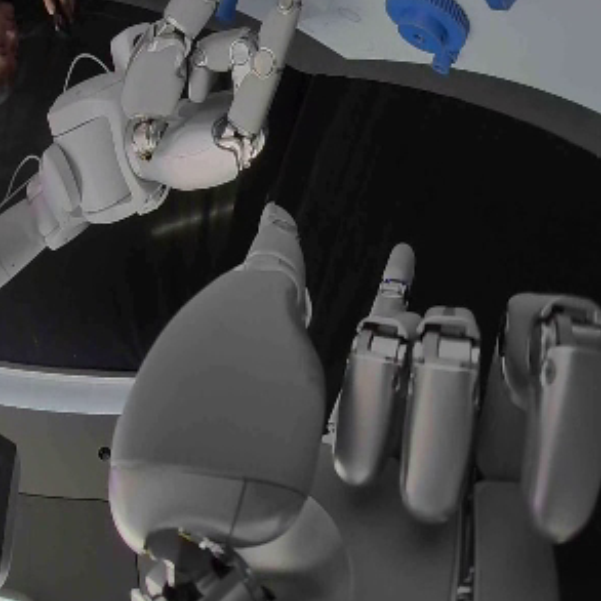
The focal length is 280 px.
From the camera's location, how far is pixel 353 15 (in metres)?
0.216

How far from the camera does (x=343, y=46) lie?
30.8cm

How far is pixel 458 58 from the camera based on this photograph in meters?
0.187

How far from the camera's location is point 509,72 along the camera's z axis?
0.152 meters

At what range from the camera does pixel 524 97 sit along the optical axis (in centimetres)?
18.2

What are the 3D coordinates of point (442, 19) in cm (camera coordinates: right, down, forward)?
(9.4, -15.0, 13.4)

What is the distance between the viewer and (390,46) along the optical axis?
24.2 centimetres

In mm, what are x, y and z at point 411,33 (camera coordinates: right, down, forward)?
(80, -155, 156)

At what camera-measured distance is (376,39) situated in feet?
0.806

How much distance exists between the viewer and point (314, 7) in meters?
0.208

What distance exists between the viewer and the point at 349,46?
30.0 centimetres

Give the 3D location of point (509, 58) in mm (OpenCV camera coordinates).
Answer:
(152, -140, 137)
